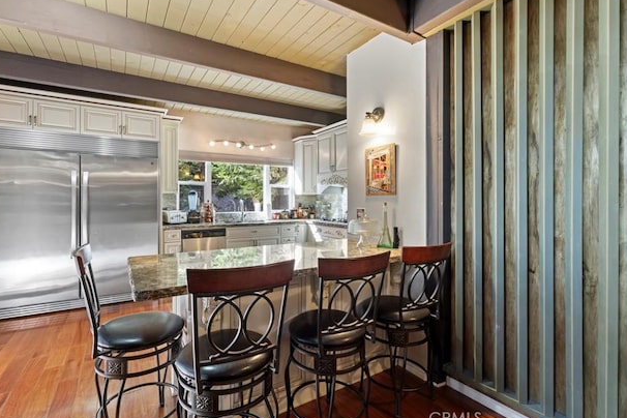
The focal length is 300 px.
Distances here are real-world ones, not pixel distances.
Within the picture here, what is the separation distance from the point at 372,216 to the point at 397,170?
1.64ft

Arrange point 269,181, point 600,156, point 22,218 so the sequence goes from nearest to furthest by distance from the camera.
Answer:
point 600,156 < point 22,218 < point 269,181

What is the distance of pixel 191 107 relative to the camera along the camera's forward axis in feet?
14.4

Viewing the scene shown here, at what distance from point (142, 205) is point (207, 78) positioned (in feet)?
5.81

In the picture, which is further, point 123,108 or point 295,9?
point 123,108

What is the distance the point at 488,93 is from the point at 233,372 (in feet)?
7.03

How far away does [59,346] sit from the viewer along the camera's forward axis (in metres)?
2.63

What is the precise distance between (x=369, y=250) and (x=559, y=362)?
3.96ft

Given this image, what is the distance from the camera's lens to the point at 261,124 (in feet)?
17.7

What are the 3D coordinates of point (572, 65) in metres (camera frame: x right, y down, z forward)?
(1.30, -0.72, 1.53)

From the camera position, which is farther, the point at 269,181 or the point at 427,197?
the point at 269,181

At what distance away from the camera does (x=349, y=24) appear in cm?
255

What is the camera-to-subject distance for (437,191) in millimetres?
2172

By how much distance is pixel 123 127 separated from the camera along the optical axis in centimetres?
364

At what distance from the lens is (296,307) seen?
75.7 inches

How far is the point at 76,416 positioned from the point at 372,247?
2.21 metres

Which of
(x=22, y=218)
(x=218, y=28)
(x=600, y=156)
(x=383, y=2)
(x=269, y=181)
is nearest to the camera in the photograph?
(x=600, y=156)

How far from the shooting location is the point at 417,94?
232 cm

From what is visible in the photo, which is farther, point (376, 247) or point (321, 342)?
point (376, 247)

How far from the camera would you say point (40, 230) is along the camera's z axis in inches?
128

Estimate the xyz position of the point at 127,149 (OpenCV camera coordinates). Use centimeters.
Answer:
(-230, -74, 368)

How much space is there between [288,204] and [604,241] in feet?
15.7

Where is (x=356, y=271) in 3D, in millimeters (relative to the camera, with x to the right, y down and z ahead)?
(202, 295, 1428)
